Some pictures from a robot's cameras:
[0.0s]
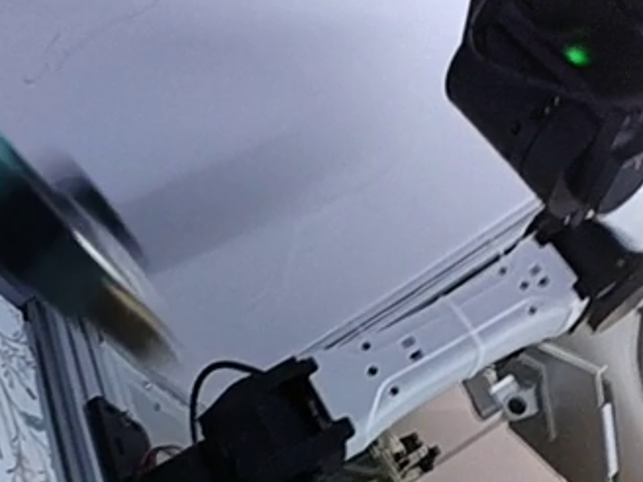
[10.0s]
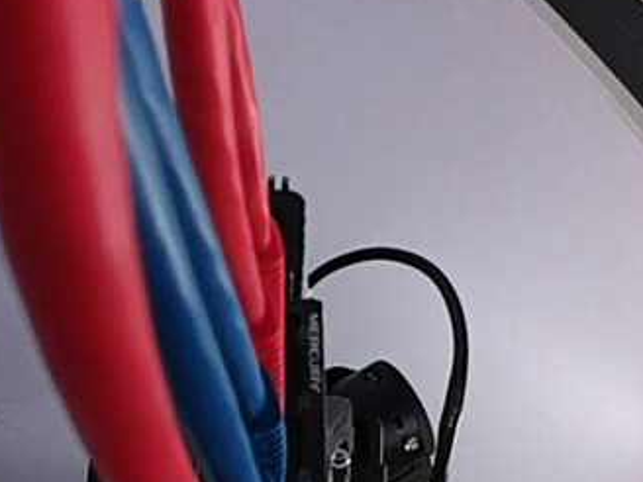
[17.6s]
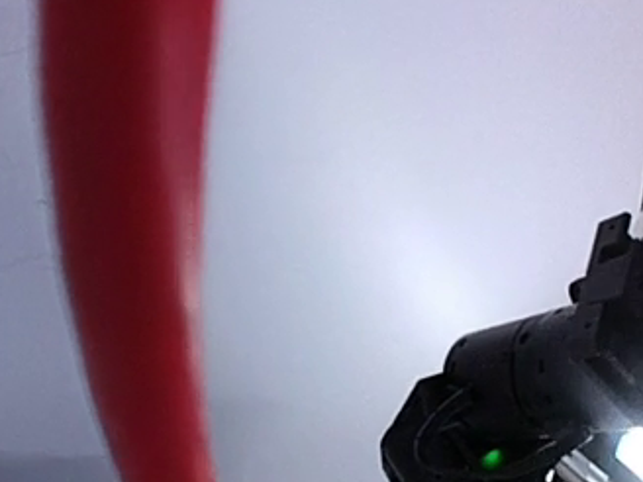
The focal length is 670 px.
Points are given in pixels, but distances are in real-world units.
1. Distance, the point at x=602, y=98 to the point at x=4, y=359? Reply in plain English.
Straight-line distance, the point at x=602, y=98 to the point at x=4, y=359: 683 millimeters.
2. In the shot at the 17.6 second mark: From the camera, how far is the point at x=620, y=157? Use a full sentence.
The point at x=620, y=157 appears at a camera distance of 788 millimeters.
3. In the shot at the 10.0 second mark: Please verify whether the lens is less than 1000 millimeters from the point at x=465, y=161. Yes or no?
yes
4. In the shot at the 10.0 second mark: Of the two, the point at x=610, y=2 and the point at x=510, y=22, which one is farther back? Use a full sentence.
Ranking the point at x=610, y=2 and the point at x=510, y=22 by depth, the farther comes out as the point at x=610, y=2.
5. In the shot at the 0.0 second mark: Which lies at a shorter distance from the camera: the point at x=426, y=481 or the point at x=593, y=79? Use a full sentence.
Comparing the point at x=426, y=481 and the point at x=593, y=79, the smaller distance from the camera belongs to the point at x=593, y=79.
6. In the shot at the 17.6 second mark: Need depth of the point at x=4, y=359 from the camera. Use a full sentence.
Seen from the camera, the point at x=4, y=359 lies at a depth of 476 millimeters.
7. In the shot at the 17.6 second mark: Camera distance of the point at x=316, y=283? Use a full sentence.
The range from the camera to the point at x=316, y=283 is 609 millimeters.
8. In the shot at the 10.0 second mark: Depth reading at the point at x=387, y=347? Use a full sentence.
The range from the camera to the point at x=387, y=347 is 726 millimeters.
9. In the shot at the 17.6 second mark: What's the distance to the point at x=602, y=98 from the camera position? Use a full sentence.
From where the picture was taken, the point at x=602, y=98 is about 729 millimeters away.
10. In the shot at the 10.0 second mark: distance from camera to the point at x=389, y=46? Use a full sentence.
In camera coordinates, the point at x=389, y=46 has a depth of 798 millimeters.
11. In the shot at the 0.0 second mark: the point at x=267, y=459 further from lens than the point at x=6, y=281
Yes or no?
no
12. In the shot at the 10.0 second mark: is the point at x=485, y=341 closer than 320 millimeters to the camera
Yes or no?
no
